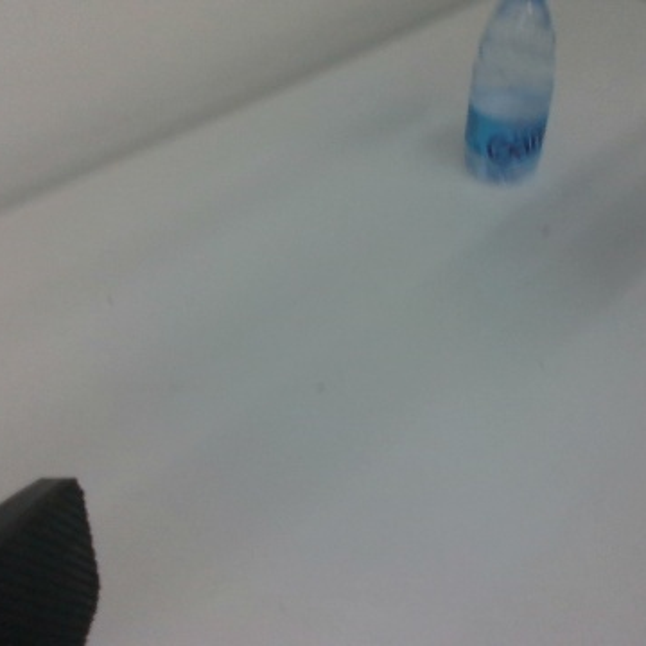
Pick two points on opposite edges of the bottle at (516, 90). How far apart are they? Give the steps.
True size ≈ 6.1 cm
Edges: (473, 85), (551, 95)
Size in pixels = √((551 − 473)² + (95 − 85)²) = 79 px
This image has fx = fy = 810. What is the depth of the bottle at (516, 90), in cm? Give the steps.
Depth = focal length × true size ÷ size in pixels = 810 × 6.1 ÷ 79 = 62.5 cm
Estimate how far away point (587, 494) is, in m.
0.47
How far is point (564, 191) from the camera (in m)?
0.67
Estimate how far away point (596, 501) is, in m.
0.46
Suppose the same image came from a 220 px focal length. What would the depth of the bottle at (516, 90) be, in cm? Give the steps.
Depth = focal length × true size ÷ size in pixels = 220 × 6.1 ÷ 79 = 17.0 cm
